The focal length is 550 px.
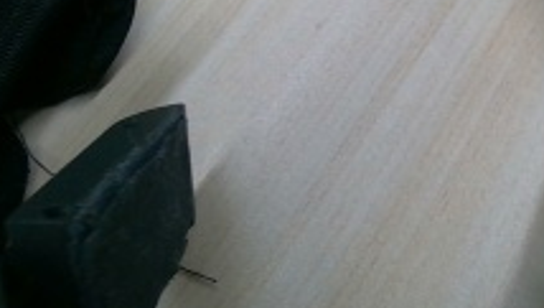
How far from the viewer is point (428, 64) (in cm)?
11.4

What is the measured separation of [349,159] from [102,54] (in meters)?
0.053

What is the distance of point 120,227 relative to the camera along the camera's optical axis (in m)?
0.071

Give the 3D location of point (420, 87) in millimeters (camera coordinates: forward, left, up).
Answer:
(112, -31, 14)

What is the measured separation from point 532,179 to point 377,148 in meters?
0.031

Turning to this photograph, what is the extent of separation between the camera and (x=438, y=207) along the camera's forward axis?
0.339 ft

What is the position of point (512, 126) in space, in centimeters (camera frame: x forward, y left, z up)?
(10.7, -4.9, 0.5)

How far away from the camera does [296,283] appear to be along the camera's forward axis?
103mm

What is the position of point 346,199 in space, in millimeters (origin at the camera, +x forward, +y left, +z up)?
(107, -15, -9)

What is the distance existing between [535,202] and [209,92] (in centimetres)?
6.9

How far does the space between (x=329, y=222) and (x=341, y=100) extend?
2.6cm

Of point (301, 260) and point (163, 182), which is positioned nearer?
point (163, 182)

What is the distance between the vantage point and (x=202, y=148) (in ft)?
0.375

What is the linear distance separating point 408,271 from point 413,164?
0.068 ft

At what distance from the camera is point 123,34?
0.112 m

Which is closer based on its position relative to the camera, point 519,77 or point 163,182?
point 163,182

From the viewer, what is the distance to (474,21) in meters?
0.116

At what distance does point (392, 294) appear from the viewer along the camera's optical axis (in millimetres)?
100

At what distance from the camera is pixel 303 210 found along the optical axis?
107 millimetres
